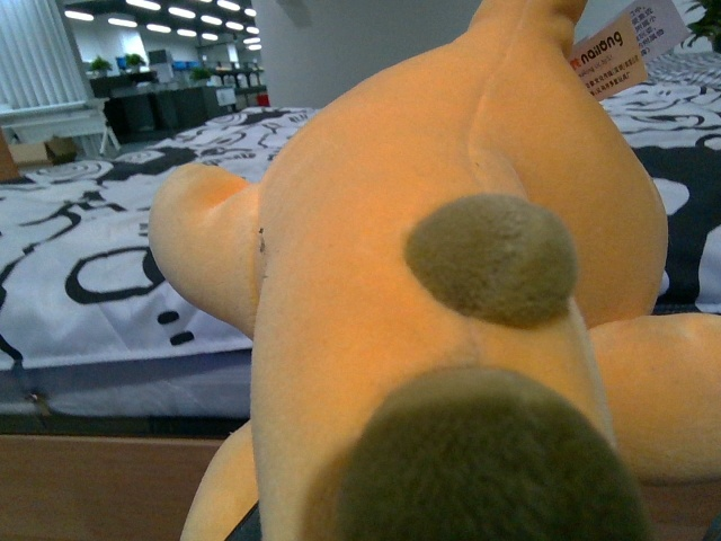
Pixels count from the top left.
Let me know the depth of the surface at (571, 407). I need it in metres. Number only.
0.064
Work out which of the surface at (217, 289) and the surface at (35, 263) is closer to the camera.
surface at (217, 289)
Distance from the surface at (571, 407) to the surface at (439, 521) (metres)? Number only.
0.025
Which of the two, the surface at (439, 521) or the surface at (98, 316), is further from the camera?
surface at (98, 316)
What's the camera's distance to the surface at (143, 280) (metres)? Number only.
0.304
Work out how far the surface at (355, 411) is from the camera's viewpoint. I need it in metres. Number only.
0.068
